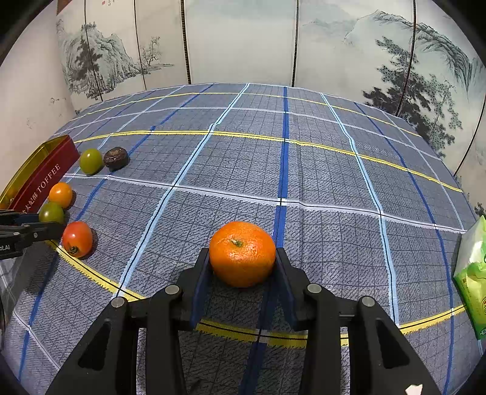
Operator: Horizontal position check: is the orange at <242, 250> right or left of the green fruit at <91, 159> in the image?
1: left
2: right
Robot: 2
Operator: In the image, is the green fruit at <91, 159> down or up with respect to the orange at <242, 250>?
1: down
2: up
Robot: 2
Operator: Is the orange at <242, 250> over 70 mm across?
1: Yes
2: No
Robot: 2
